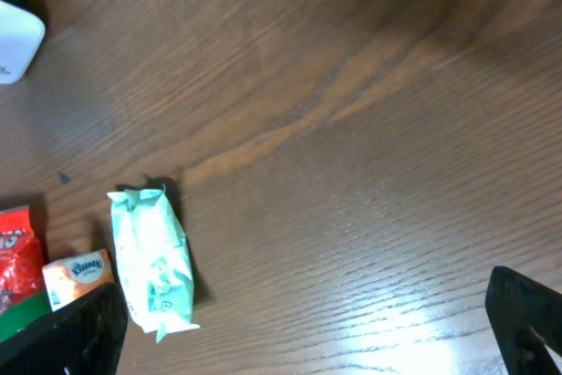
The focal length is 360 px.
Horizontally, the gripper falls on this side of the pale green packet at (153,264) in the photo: right
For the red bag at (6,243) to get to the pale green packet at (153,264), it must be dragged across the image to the right.
